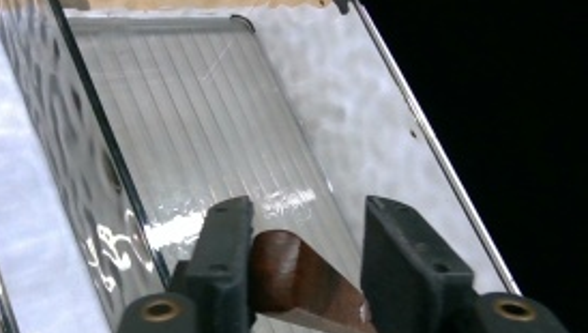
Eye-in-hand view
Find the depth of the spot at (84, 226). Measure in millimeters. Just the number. 176
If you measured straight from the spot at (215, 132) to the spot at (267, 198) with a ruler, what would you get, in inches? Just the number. 1.8
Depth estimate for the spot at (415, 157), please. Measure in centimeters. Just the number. 24.1
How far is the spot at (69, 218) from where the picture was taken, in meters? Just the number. 0.190
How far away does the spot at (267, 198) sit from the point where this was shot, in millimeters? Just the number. 254
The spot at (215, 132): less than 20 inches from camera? Yes.
